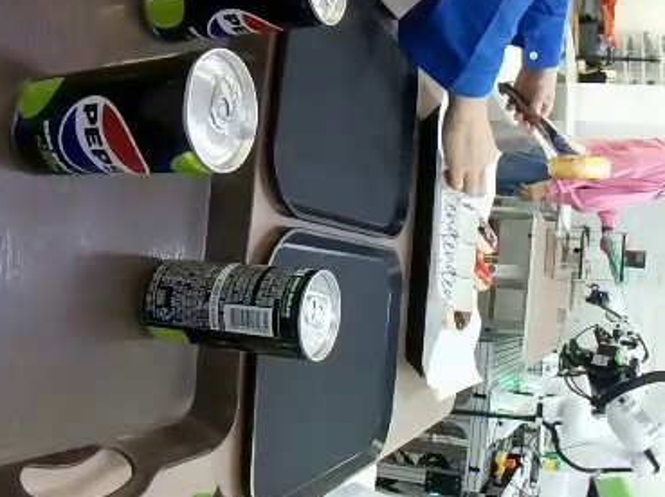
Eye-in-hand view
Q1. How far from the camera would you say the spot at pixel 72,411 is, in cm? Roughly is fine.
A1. 34

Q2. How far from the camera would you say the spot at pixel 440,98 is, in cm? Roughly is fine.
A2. 94

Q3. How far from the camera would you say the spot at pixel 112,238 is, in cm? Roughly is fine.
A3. 37

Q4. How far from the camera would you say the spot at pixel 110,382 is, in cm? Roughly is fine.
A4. 37

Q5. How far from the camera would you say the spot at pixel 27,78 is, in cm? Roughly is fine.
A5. 30

